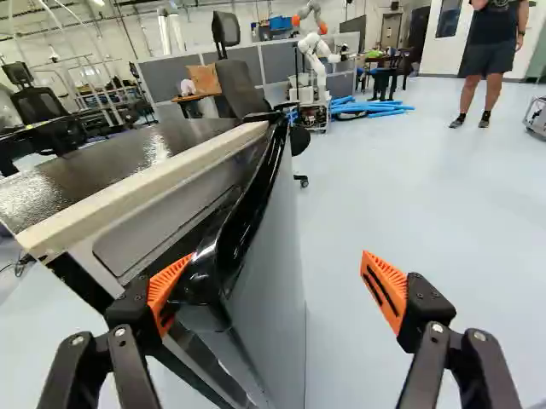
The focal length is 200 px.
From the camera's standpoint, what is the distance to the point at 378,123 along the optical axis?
3.12 meters

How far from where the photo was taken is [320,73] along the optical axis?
2796 millimetres

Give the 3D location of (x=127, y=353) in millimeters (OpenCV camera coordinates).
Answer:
(-71, 65, 93)

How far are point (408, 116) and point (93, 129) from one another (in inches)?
250.89

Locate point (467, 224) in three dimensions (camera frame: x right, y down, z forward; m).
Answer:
(1.158, 0.074, 1.251)

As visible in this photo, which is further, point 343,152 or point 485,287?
point 343,152

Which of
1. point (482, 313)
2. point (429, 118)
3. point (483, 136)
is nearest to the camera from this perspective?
point (482, 313)

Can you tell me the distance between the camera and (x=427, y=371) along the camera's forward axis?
0.09 meters

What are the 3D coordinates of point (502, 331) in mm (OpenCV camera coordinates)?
(871, 467, 768)

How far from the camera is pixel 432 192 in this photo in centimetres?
156.0

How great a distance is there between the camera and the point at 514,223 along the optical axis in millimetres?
1200

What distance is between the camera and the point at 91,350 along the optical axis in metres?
0.10

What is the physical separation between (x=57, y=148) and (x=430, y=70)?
9191mm

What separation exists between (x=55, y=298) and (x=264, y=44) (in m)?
3.80

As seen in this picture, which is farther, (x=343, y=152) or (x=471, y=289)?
(x=343, y=152)

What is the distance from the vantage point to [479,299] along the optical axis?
0.88 m

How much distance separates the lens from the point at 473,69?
2.30 meters

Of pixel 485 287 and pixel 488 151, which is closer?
pixel 485 287

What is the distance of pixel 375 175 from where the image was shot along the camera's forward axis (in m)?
1.88

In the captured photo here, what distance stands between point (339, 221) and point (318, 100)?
226.6 centimetres

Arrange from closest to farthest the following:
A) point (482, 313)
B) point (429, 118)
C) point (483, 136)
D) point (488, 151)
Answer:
point (482, 313) → point (488, 151) → point (483, 136) → point (429, 118)

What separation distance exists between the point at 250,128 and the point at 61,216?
0.33 m

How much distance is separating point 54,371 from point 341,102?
4.38 metres
